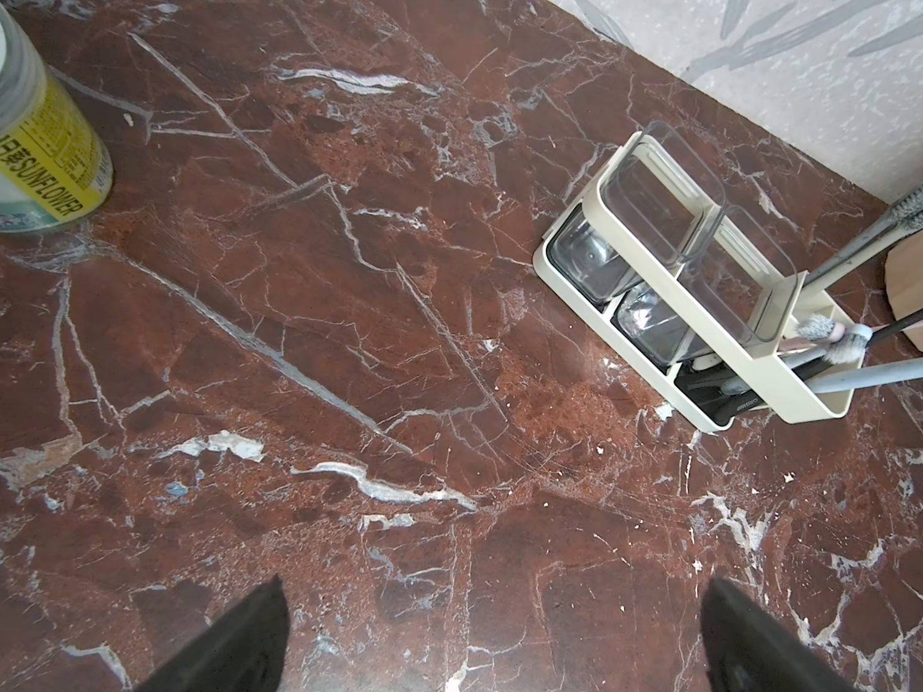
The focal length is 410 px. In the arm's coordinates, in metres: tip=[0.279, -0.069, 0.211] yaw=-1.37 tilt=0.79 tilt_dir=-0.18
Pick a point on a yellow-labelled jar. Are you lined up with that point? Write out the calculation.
Yellow-labelled jar: pixel (0, 127)
Where the gripper would land if lowered straight down: (387, 524)
Offset right in the picture ≈ -0.190 m
Offset up in the picture ≈ 0.170 m
Picture right, in the arm's axes = (cos(yaw), sin(yaw)) = (cos(-1.37), sin(-1.37)) = (0.199, -0.980)
Picture up, in the arm's axes = (-sin(yaw), cos(yaw)) = (0.980, 0.199)
Move = offset right × picture right + offset up × picture up = -0.190 × (0.199, -0.980) + 0.170 × (0.980, 0.199) = (0.129, 0.220) m
New position = tip + move = (0.279, -0.069) + (0.129, 0.220) = (0.408, 0.151) m
Distance to move = √(0.129² + 0.220²) = 0.255 m
Lined up (within 0.02 m)? 0.255 ≥ 0.02, so no
